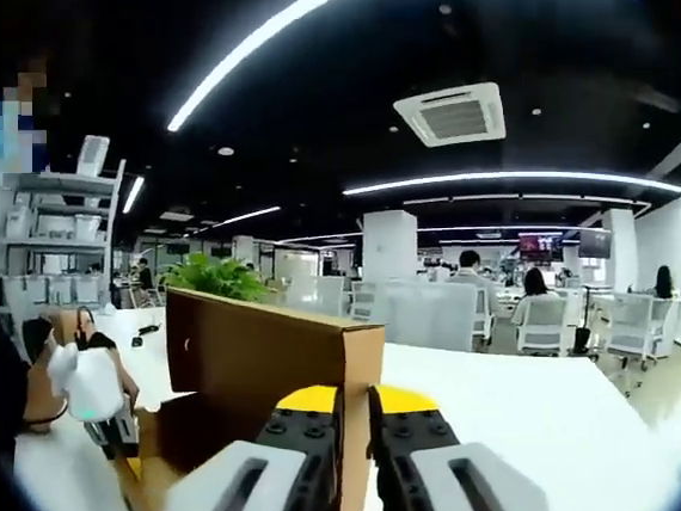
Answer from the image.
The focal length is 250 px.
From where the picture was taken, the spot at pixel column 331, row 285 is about 73.9 in away.
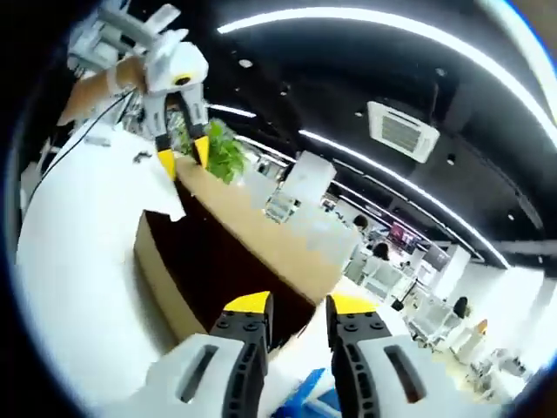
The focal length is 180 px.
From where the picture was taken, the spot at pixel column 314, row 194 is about 214.6 in away.
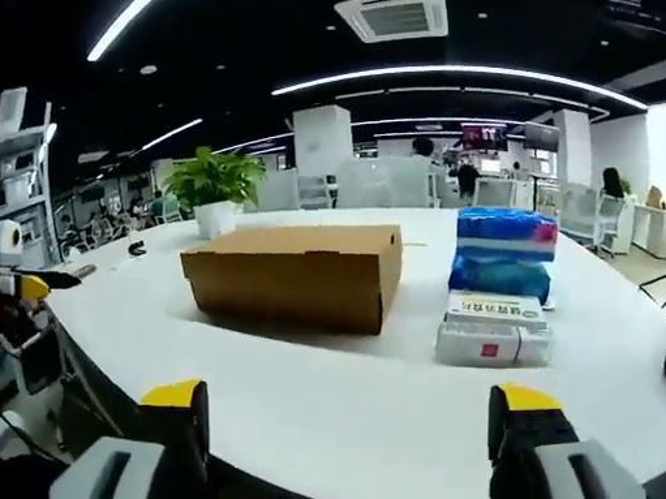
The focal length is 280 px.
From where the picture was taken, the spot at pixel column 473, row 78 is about 138.2 in away.
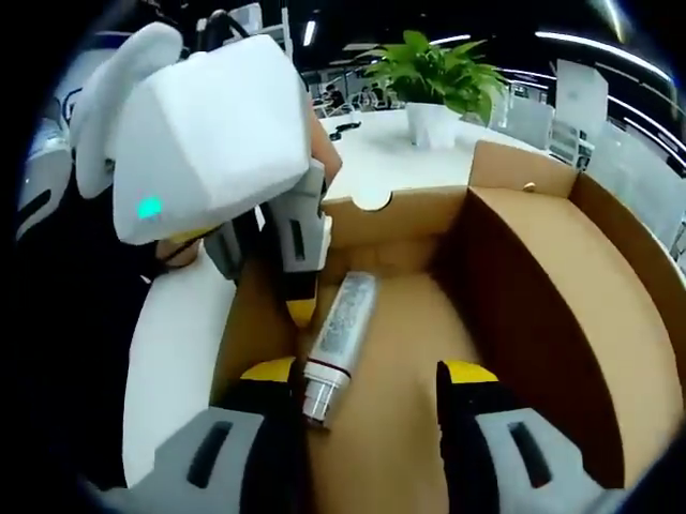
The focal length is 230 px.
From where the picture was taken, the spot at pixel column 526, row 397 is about 3.6 in away.
